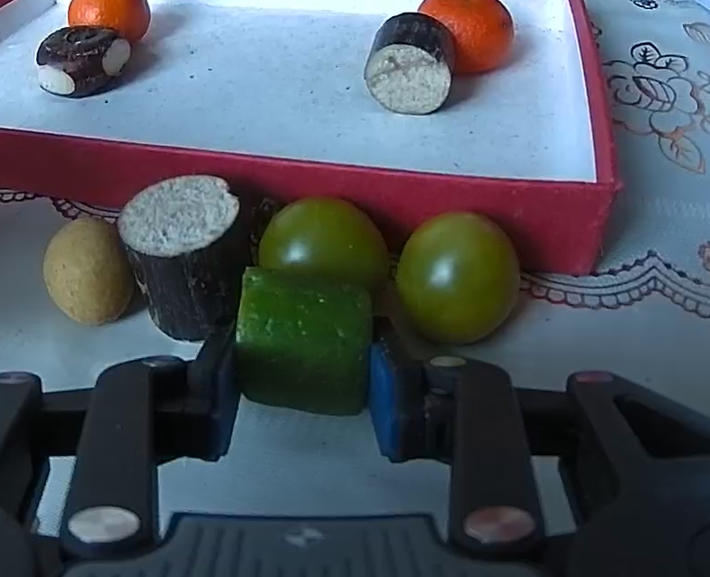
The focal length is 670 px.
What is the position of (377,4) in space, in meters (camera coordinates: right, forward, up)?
(0.013, 0.329, 0.147)

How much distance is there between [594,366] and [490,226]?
0.157 ft

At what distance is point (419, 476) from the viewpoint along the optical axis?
0.151 meters

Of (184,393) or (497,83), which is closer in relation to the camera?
(184,393)

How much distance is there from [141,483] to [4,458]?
18 millimetres

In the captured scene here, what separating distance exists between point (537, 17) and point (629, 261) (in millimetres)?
169

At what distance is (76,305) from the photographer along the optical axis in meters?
0.175

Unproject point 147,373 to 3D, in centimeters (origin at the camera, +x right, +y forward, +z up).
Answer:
(-2.9, 9.3, -1.3)

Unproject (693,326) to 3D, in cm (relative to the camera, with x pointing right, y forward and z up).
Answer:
(9.9, 18.0, -1.5)

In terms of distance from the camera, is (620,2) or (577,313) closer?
(577,313)

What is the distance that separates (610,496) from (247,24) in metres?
0.315

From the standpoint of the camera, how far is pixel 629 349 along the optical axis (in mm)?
176

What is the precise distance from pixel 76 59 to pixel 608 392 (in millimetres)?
261

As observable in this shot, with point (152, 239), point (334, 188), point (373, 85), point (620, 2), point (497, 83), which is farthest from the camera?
point (620, 2)

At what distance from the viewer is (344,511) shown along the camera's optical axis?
0.144 m

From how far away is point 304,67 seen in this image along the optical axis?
0.288 meters

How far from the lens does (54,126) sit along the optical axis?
261 mm

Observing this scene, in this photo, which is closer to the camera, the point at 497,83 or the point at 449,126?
the point at 449,126

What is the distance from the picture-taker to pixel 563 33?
298 mm

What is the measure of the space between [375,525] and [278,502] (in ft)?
0.290

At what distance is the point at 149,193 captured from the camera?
176 millimetres

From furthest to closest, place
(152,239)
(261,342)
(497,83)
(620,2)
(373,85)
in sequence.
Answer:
(620,2) → (497,83) → (373,85) → (152,239) → (261,342)

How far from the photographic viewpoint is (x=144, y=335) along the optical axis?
0.182m
